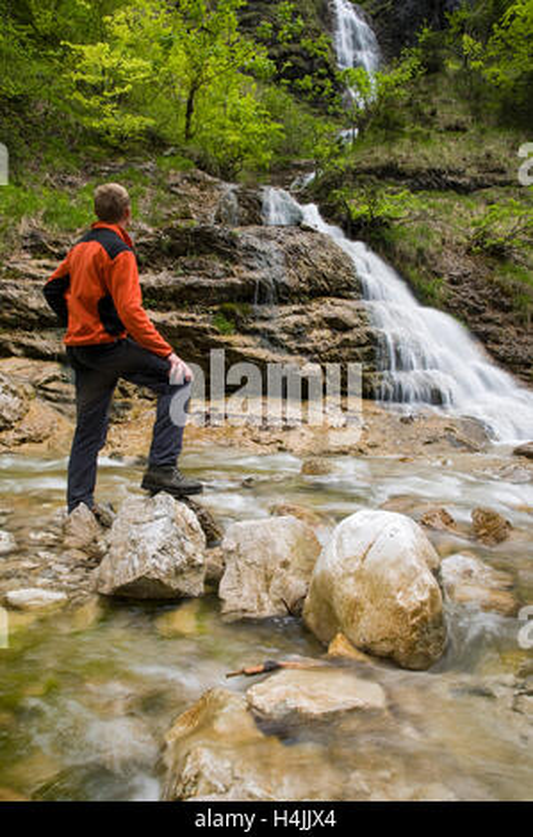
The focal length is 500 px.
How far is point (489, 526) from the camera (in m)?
3.74
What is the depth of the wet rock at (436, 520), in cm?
386.6
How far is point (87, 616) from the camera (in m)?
2.42
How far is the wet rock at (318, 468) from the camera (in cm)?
569.1
